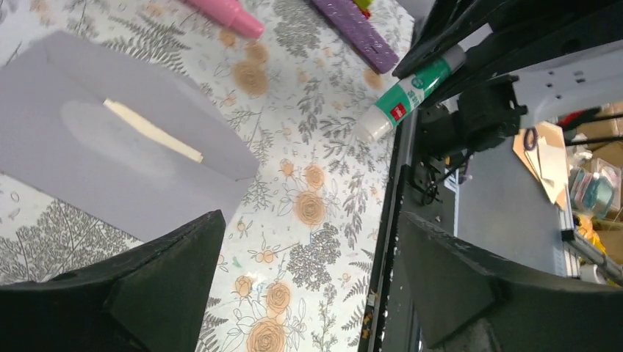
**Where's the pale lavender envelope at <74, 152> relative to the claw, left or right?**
Left, I think.

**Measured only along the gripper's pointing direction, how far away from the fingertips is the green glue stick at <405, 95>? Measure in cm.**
7.5 centimeters more.

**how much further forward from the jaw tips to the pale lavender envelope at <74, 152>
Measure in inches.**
Approximately 4.1 inches.

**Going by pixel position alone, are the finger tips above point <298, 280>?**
Yes.

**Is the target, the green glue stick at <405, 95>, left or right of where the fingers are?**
Right, that's it.

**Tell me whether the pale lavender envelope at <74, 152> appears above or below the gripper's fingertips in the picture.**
In the picture, the pale lavender envelope at <74, 152> is above the gripper's fingertips.

